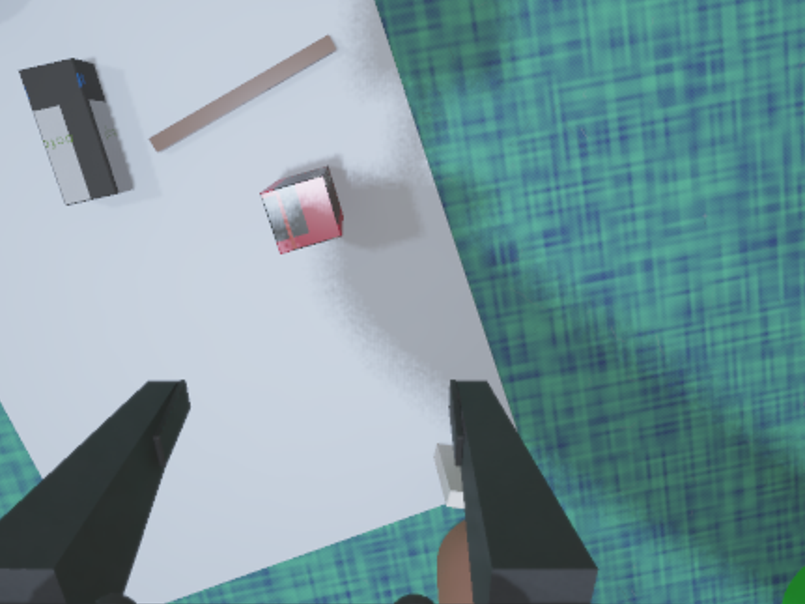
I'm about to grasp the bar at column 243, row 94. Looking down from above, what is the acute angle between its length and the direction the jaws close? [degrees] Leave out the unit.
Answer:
29
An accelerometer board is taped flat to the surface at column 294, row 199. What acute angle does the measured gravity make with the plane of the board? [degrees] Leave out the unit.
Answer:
90
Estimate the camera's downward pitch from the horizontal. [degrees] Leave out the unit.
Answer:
74
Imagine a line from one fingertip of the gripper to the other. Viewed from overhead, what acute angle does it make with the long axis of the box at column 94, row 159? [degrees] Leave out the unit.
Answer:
77
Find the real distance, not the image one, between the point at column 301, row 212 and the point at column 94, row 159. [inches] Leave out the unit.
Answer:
4.9
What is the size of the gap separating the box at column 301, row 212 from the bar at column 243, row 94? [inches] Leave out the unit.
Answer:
1.8
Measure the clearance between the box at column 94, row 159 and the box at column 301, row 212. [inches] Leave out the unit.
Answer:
3.2
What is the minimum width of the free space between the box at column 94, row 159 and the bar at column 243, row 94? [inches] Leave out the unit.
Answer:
0.7
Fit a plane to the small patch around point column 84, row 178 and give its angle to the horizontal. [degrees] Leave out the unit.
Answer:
0
